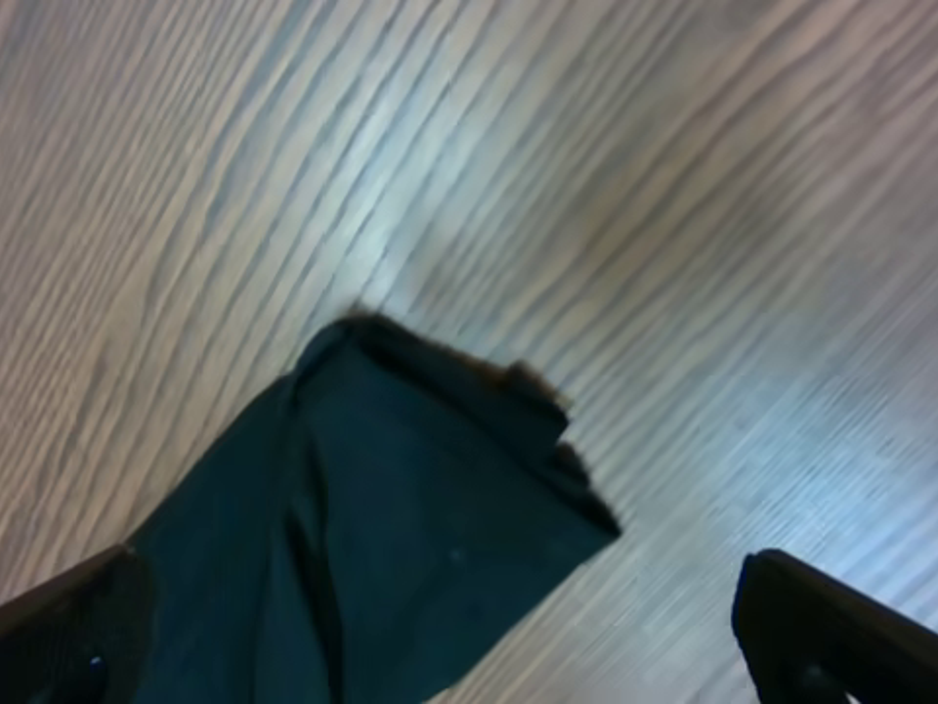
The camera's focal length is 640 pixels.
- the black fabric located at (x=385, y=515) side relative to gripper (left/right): left
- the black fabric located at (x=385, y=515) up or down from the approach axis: down
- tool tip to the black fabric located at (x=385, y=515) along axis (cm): 13
